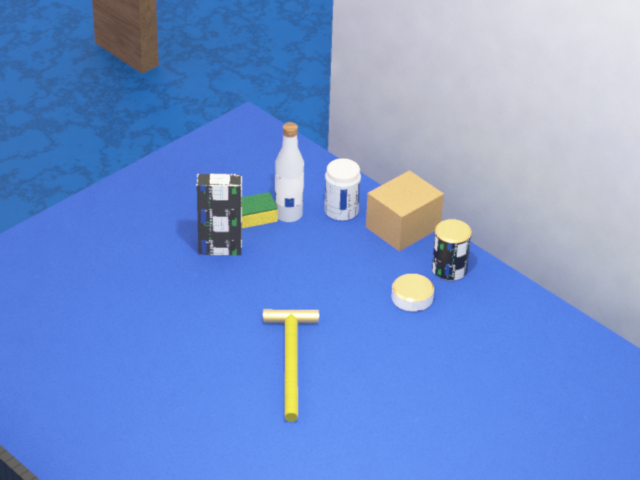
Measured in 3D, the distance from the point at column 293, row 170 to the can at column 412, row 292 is thirty-seven centimetres.
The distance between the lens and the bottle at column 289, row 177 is three hundred seventy-two centimetres.
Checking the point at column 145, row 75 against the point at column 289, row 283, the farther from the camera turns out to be the point at column 145, row 75.
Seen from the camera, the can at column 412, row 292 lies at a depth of three hundred fifty-eight centimetres.
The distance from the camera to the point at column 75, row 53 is five hundred seventy-four centimetres.
